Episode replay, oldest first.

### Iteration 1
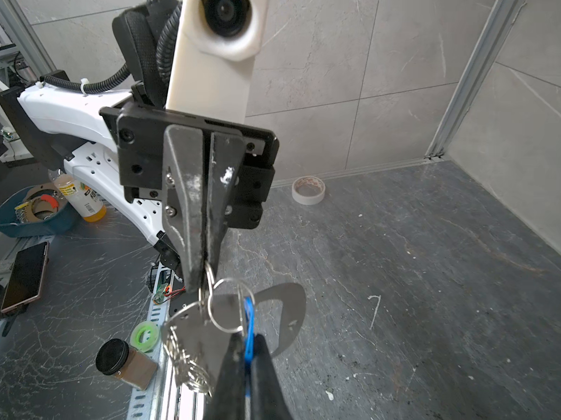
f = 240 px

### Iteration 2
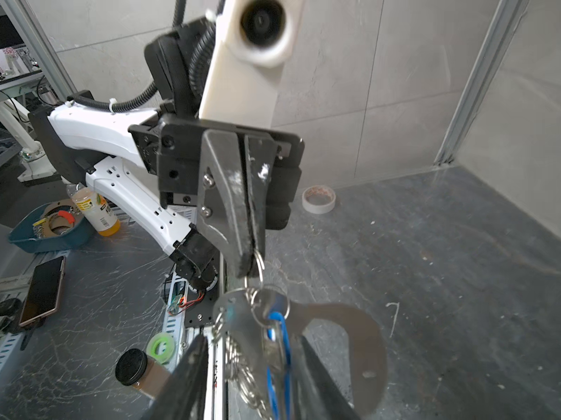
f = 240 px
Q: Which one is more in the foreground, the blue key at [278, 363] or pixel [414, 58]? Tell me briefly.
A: The blue key at [278, 363].
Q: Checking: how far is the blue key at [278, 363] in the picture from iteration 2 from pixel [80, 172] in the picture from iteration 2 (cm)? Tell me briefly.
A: Roughly 45.1 cm in a straight line.
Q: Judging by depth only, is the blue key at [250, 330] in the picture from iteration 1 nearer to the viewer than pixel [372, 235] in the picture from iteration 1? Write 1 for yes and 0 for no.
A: 1
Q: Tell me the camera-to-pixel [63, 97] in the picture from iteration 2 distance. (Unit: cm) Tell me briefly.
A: 49.2 cm.
